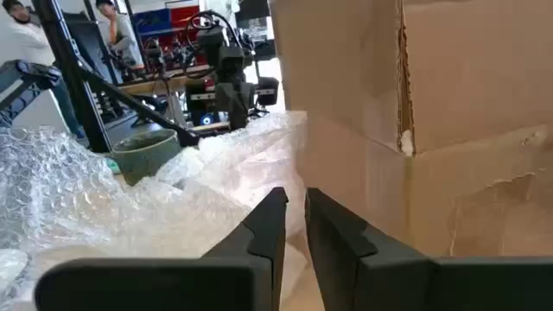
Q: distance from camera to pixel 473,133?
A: 176 mm.
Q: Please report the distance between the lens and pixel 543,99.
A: 180 mm.
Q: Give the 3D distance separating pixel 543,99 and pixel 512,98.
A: 24 mm.
